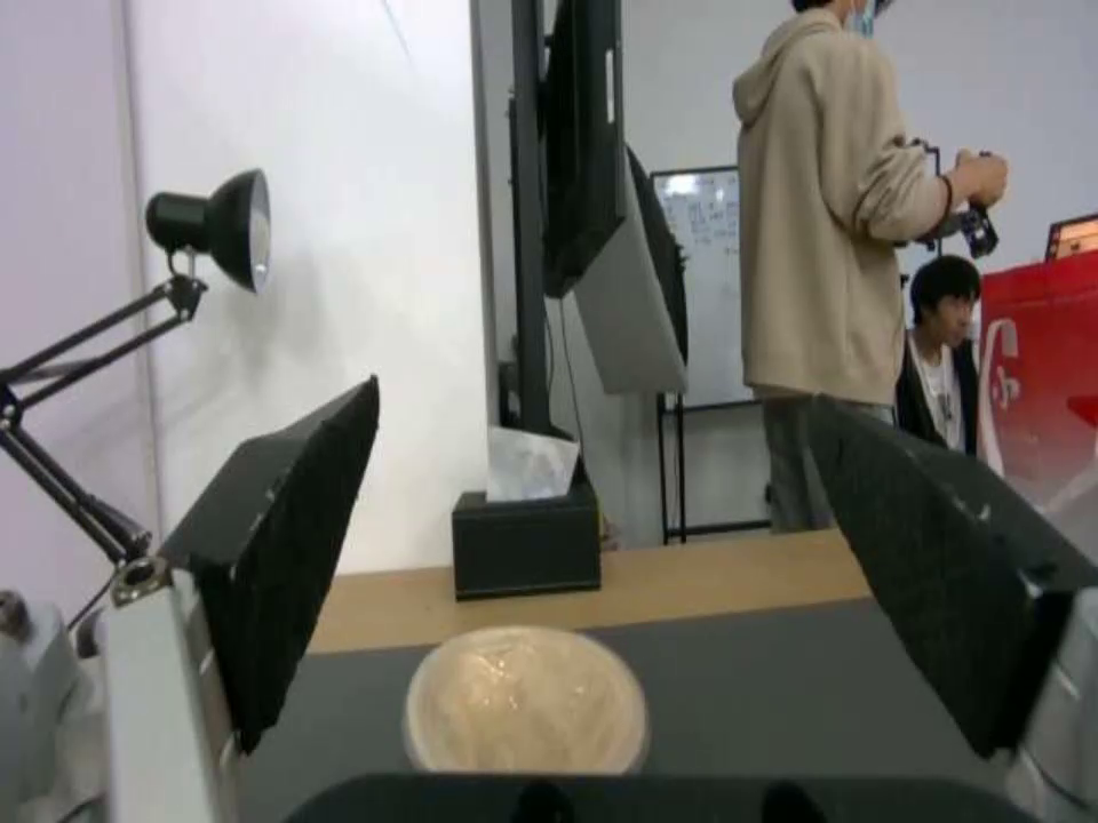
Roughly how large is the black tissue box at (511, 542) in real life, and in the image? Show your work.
Actual size: about 19.4 cm
Endpoints: (454, 547), (598, 535)
Size in the image = sqrt((598 - 454)^2 + (547 - 535)^2) = 144 px
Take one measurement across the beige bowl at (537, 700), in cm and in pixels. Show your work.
Actual size: about 16.1 cm
Endpoints: (406, 700), (643, 700)
Size in the image = 643 - 406 = 237 px
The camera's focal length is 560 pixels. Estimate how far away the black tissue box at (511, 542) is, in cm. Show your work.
Distance = focal length * actual size / size in the image = 560 * 19.4 / 144 = 75.4 cm
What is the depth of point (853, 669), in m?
0.51
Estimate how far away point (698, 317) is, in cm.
292.9
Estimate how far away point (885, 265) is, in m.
1.29
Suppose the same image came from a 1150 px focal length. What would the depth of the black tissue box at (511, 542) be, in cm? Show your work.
Distance = focal length * actual size / size in the image = 1150 * 19.4 / 144 = 154.9 cm
